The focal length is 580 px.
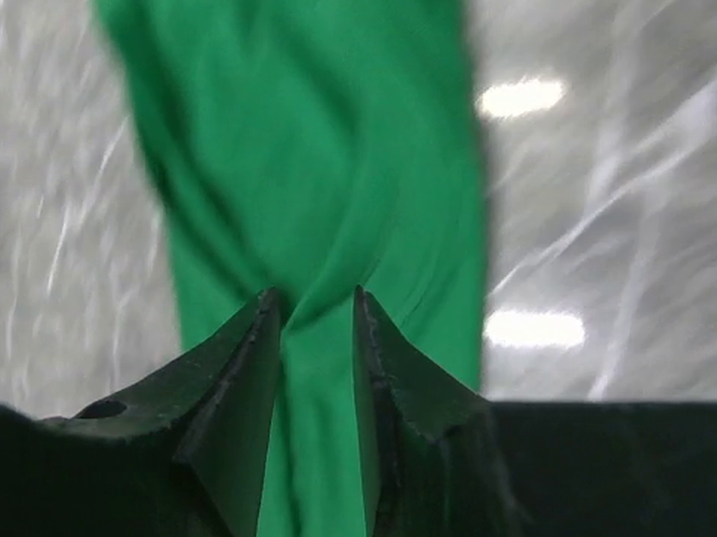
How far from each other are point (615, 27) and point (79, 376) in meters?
0.419

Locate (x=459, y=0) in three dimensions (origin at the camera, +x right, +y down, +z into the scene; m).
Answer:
(0.040, -0.106, 0.226)

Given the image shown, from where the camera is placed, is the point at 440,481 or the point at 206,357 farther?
the point at 206,357

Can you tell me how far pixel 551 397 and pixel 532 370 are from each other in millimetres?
13

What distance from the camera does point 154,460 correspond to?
2.12 inches

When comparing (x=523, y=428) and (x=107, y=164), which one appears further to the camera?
(x=107, y=164)

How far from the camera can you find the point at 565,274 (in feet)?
0.777

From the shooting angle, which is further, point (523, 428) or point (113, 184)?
point (113, 184)

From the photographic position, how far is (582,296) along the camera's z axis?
235 millimetres

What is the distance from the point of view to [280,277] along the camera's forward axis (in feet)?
0.999

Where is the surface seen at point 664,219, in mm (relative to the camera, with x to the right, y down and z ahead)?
(111, -18, 214)

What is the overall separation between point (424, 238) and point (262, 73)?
114 mm

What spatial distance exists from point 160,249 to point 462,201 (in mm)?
201

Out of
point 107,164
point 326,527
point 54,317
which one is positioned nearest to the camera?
point 326,527

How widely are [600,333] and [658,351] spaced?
21 millimetres

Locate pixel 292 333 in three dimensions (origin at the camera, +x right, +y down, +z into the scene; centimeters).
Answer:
(-3.4, 3.3, 30.0)

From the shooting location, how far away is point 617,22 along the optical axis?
204 mm

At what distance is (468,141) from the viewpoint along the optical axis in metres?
0.236

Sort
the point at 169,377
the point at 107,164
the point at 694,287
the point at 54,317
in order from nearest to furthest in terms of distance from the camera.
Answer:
the point at 169,377
the point at 694,287
the point at 107,164
the point at 54,317

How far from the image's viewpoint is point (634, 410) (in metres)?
0.035

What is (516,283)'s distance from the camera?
24.8 centimetres

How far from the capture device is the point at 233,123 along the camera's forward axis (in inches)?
11.63

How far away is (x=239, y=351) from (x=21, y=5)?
1.264 feet
